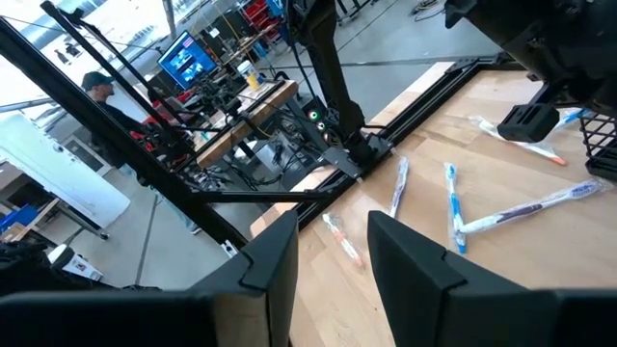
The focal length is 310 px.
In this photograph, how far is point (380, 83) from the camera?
10.805 feet

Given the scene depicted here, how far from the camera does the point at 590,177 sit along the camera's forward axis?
42.2 centimetres

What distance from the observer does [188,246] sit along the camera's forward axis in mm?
3145

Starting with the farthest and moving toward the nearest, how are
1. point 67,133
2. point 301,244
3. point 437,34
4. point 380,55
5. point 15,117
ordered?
1. point 67,133
2. point 15,117
3. point 380,55
4. point 437,34
5. point 301,244

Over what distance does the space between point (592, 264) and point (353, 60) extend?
450.9 cm

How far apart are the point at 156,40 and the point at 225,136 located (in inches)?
139.74

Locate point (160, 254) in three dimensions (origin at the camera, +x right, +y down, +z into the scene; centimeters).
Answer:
(-160.4, 92.1, 341.3)

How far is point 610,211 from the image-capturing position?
1.245ft

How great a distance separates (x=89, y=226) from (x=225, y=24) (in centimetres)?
389.8

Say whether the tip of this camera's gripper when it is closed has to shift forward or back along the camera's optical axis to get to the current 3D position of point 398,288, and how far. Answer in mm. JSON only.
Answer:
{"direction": "back", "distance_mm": 28}

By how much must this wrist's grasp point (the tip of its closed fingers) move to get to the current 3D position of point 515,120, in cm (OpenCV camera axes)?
(20.6, -7.0, 21.3)

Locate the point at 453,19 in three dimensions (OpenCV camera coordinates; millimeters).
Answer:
(154, -159, 327)

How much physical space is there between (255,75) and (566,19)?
219.0 cm

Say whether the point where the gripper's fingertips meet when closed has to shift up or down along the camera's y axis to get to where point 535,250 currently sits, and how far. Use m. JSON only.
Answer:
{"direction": "down", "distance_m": 0.083}

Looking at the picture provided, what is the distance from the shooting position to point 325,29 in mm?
511

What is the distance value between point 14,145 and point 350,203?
5.639 metres

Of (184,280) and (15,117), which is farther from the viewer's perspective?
(15,117)

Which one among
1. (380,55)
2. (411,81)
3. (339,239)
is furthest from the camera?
(380,55)

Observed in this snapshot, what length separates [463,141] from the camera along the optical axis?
2.053ft

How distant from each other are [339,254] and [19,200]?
233.30 inches

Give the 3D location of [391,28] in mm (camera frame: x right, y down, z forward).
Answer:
(1218, -2043, 4468)

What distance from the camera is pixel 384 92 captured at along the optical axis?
307.2 centimetres

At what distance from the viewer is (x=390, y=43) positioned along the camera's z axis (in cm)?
400.2

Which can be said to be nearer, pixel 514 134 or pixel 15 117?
pixel 514 134

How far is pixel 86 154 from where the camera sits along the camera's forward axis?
5288 millimetres

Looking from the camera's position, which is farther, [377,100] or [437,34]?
[437,34]

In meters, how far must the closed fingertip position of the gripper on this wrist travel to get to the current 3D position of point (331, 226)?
0.566
